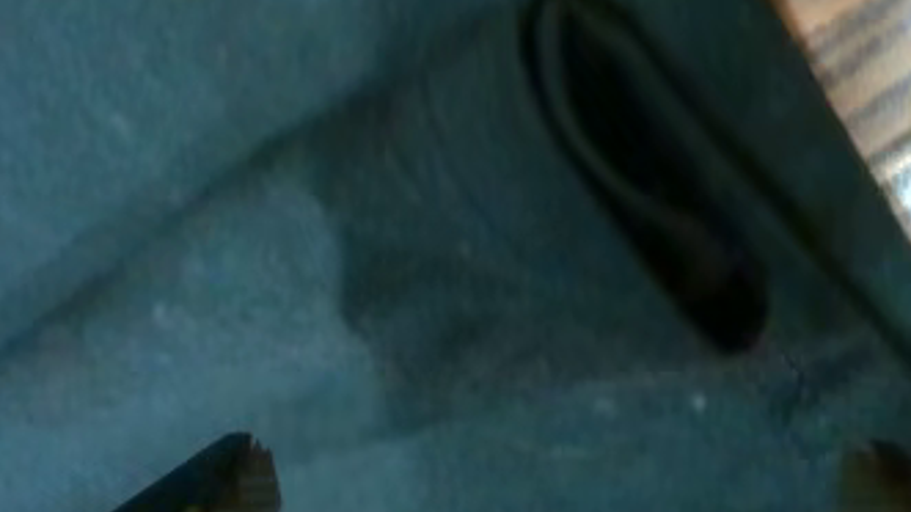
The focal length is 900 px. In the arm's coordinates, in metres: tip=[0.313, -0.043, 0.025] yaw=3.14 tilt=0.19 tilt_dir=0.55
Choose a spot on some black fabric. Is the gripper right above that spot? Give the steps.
Black fabric: pixel (136, 199)
Going straight down, the gripper lands at: (594, 289)
Offset right in the image: about -0.069 m
Offset up in the image: about 0.006 m
Image right, in the arm's axes = (cos(yaw), sin(yaw)) = (cos(3.14), sin(3.14)) = (-1.000, 0.002)
Image up, in the arm's axes = (-sin(yaw), cos(yaw)) = (-0.002, -1.000)
Move = offset right * image right + offset up * image up = -0.069 * (-1.000, 0.002) + 0.006 * (-0.002, -1.000) = (0.069, -0.006) m
Goal = tip + move = (0.313, -0.043) + (0.069, -0.006) = (0.382, -0.049) m
Distance to move = sqrt(0.069^2 + (-0.006)^2) = 0.069 m
Lined up (within 0.02 m)? 0.069 >= 0.02, so no
